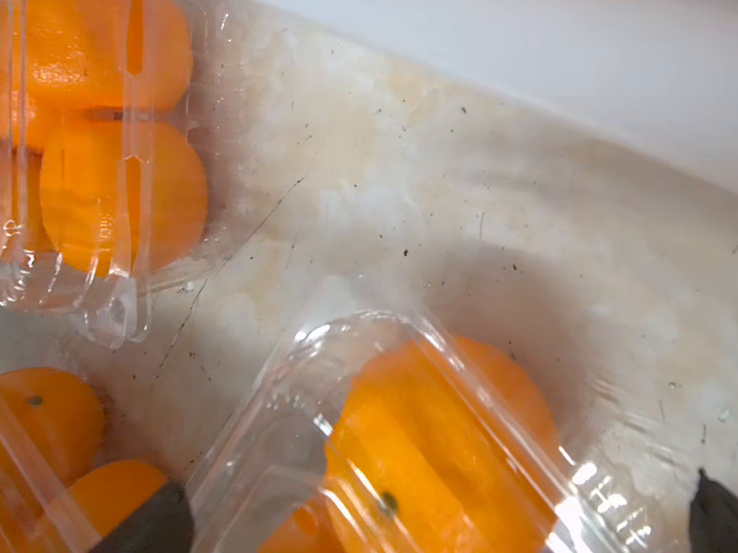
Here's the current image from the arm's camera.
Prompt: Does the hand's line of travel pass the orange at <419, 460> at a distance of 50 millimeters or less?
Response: yep

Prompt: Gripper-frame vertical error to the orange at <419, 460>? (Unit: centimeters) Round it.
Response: 3 down

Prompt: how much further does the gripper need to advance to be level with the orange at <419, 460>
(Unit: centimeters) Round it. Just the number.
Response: 4

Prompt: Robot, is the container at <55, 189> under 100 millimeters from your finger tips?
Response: nope

